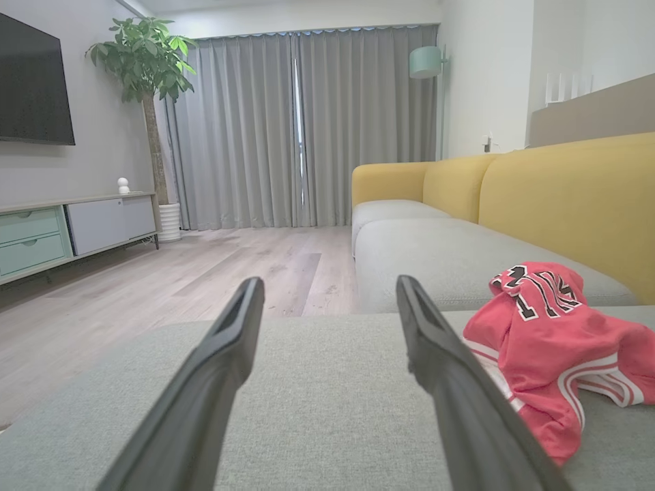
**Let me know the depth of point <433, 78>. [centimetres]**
350.3 cm.

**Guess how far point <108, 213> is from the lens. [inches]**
89.3 in.

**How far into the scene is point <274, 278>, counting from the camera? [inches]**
76.3 in.

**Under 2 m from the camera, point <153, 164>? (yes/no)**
No.

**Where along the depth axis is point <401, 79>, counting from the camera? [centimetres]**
352.4 cm.

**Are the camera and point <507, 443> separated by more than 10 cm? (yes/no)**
No.

